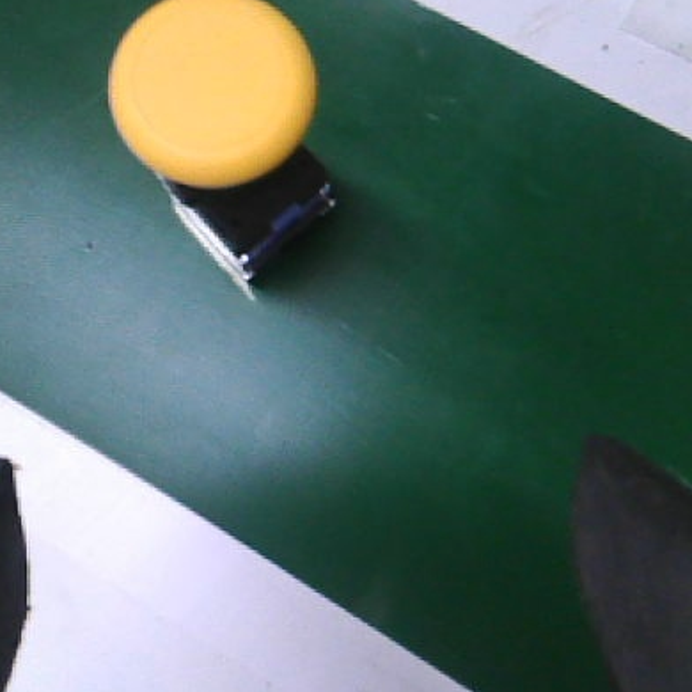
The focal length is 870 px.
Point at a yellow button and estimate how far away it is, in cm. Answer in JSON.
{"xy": [212, 80], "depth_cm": 15.5}
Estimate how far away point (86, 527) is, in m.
0.284
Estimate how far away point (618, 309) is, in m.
0.222
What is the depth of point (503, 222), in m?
0.228
